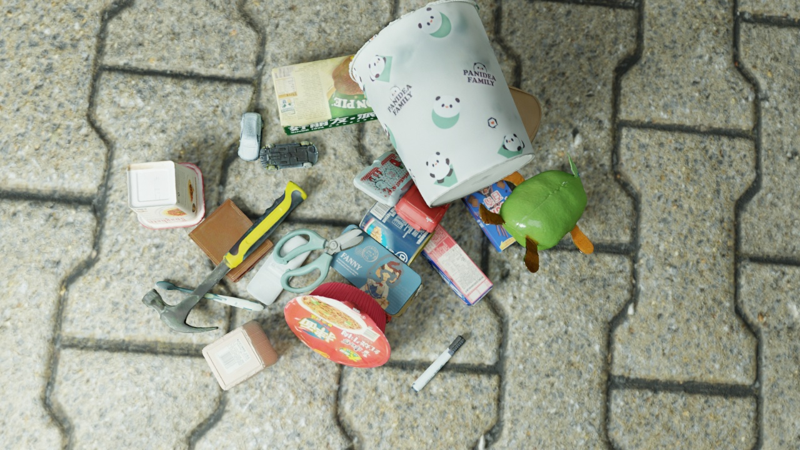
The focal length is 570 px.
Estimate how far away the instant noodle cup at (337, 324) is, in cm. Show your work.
Edges: (291, 299), (389, 358)
Physical span across the line of sight ≈ 19.3 cm
Span in pixels = √((389 − 291)² + (358 − 299)²) = 114 px
Distance = focal length × physical span / span in pixels = 570 × 19.3 / 114 = 96.5 cm
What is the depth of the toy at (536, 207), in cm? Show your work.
Edges: (482, 221), (579, 176)
Physical span across the line of sight ≈ 19.1 cm
Span in pixels = √((579 − 482)² + (221 − 176)²) = 107 px
Distance = focal length × physical span / span in pixels = 570 × 19.1 / 107 = 101.7 cm
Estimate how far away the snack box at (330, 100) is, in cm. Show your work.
Edges: (278, 112), (365, 96)
Physical span across the line of sight ≈ 16.3 cm
Span in pixels = √((365 − 278)² + (112 − 96)²) = 88 px
Distance = focal length × physical span / span in pixels = 570 × 16.3 / 88 = 105.6 cm
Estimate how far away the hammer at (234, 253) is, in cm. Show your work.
Edges: (157, 311), (306, 194)
Physical span across the line of sight ≈ 32.9 cm
Span in pixels = √((306 − 157)² + (311 − 194)²) = 189 px
Distance = focal length × physical span / span in pixels = 570 × 32.9 / 189 = 99.2 cm
